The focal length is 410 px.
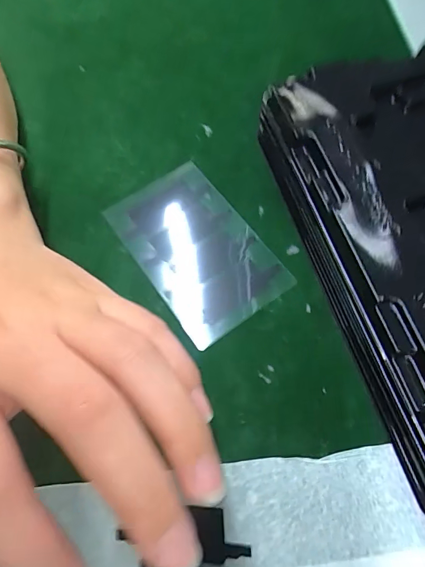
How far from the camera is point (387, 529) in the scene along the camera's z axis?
166 mm

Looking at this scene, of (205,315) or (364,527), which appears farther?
(205,315)

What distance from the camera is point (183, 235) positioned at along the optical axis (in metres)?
0.22

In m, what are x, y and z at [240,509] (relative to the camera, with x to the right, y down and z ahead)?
(0.012, 0.093, 0.169)

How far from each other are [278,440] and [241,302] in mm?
67

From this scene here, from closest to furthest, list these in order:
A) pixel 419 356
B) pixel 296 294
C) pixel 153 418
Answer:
1. pixel 153 418
2. pixel 419 356
3. pixel 296 294

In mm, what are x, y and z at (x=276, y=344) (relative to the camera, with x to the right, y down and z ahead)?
(31, 29, 198)

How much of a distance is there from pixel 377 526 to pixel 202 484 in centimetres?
10.0

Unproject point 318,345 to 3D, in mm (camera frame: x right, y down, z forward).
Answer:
(51, 30, 198)

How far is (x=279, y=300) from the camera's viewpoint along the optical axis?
0.683 feet

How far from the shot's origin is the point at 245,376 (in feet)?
0.63

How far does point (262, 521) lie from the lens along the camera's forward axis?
0.553 ft

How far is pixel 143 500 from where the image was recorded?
97 mm

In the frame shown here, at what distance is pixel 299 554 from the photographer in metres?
0.16

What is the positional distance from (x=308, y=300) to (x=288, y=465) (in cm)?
7.7

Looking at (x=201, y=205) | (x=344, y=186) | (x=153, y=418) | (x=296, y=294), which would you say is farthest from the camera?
(x=201, y=205)

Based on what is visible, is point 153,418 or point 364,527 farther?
point 364,527

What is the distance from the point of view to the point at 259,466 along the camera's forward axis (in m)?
0.18

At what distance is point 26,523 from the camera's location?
0.10 m

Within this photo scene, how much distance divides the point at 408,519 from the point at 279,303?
105 mm

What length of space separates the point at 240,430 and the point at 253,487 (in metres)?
0.02

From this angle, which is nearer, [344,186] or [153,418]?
[153,418]

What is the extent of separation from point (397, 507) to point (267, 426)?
0.06 m
